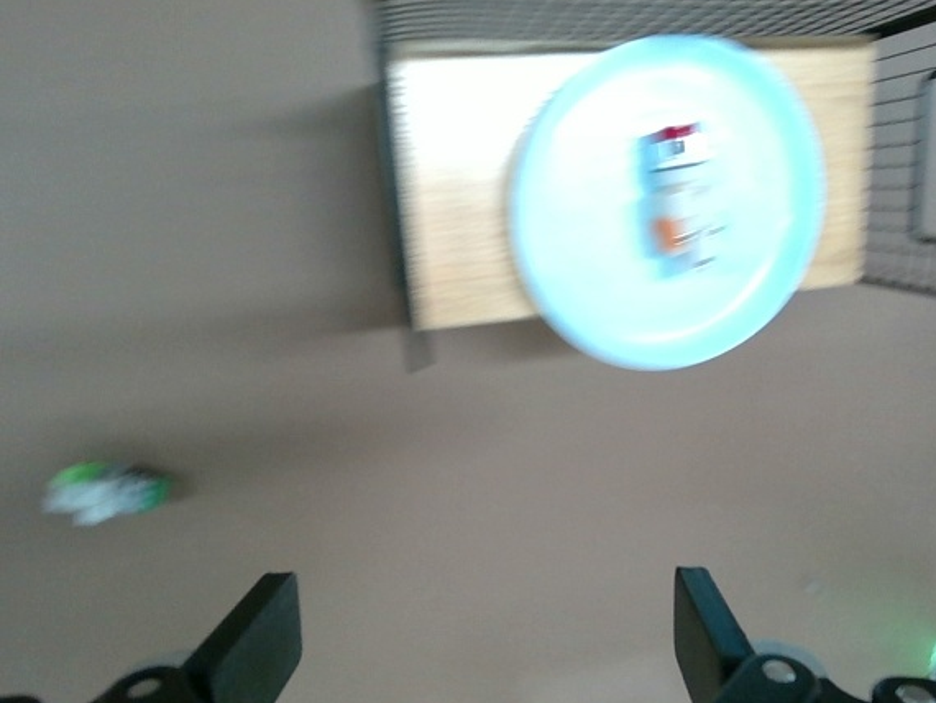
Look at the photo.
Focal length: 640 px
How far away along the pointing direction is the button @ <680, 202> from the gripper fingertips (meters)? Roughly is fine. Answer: Something like 0.20 m.
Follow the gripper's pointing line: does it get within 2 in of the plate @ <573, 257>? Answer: no
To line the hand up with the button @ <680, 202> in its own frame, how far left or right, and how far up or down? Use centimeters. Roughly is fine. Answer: It's 9 cm to the right and 12 cm up in the gripper's frame.
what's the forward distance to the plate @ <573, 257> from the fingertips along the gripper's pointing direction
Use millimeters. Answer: 205 mm in the pointing direction.
